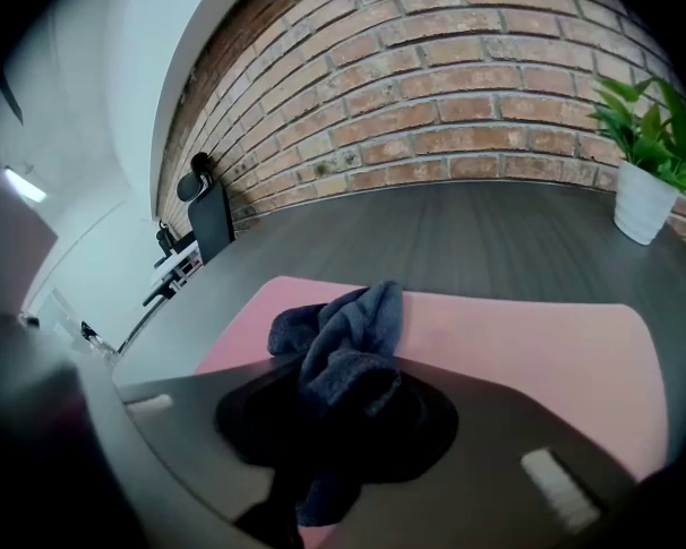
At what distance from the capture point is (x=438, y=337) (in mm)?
112

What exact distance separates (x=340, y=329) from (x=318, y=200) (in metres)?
0.48

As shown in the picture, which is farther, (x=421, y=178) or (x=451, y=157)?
(x=421, y=178)

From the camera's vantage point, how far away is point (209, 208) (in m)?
0.61

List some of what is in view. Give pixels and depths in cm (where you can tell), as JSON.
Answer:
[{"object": "brick wall", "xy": [462, 108]}, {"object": "white pot", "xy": [643, 205]}, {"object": "cloth", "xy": [344, 323], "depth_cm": 10.9}]

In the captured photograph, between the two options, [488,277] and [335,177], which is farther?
[335,177]

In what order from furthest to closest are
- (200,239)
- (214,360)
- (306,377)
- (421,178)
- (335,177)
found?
(200,239) → (335,177) → (421,178) → (214,360) → (306,377)

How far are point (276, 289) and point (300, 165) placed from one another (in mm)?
406

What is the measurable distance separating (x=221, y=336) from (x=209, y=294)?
155 millimetres

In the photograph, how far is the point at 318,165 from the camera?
42.0 centimetres

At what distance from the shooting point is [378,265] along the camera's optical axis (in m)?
0.19

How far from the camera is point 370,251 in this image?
21.8 cm

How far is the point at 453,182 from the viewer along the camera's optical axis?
296 millimetres

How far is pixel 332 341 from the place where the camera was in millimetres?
99

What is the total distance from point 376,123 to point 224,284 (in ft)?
1.52

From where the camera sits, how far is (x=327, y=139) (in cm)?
35.6

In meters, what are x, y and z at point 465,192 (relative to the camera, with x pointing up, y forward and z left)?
(0.145, 0.250, -0.222)

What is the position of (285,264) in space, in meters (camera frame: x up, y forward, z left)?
(0.016, 0.268, 0.093)
